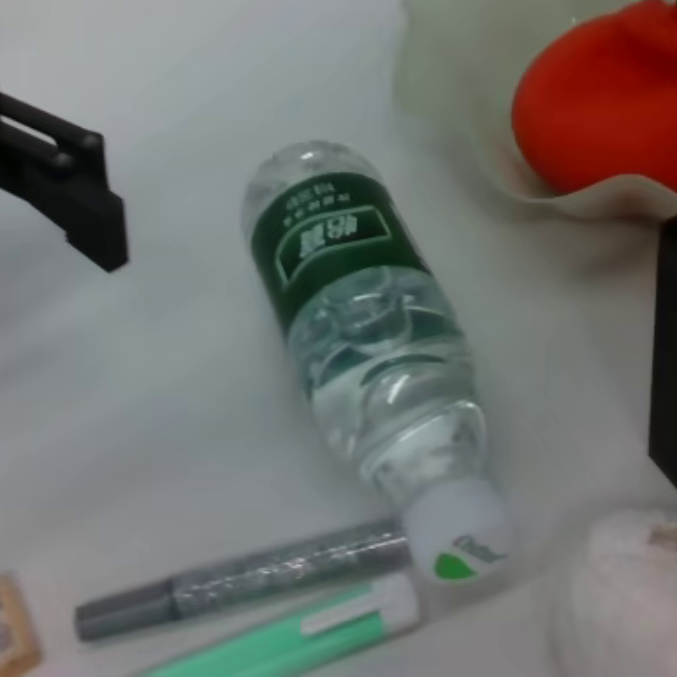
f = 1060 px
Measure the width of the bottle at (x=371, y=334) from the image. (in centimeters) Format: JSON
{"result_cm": 5.5}

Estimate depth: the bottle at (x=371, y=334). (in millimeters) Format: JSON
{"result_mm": 346}

